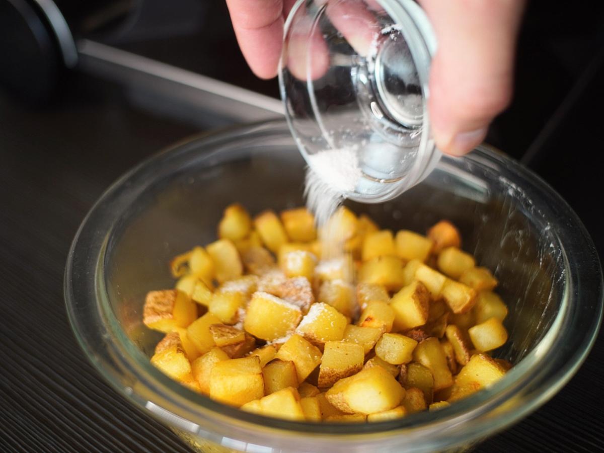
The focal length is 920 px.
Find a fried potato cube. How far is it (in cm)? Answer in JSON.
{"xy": [366, 392], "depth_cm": 33.2}
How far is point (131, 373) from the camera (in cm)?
31.3
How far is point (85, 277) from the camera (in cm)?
35.2
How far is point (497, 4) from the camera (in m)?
0.283
